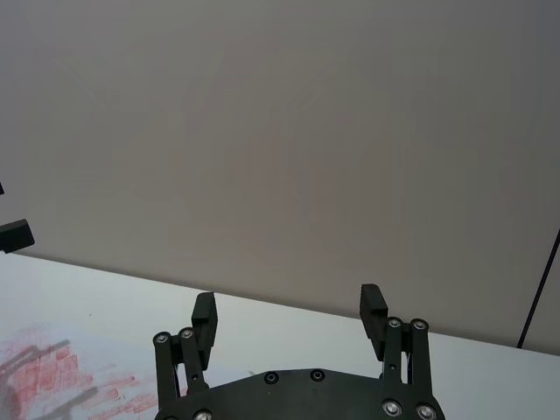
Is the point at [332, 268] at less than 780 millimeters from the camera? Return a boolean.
True
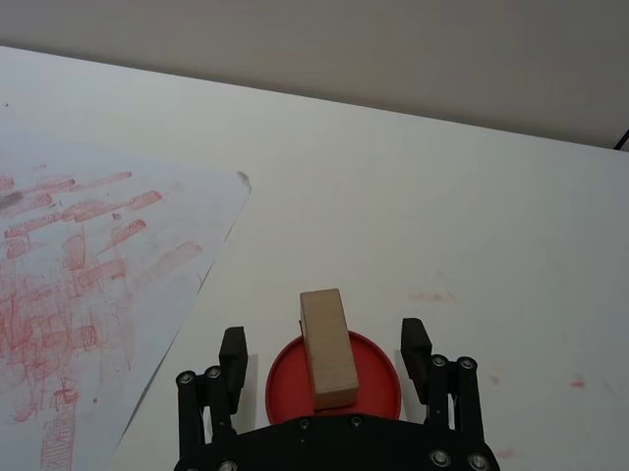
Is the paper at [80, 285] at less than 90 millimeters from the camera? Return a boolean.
False
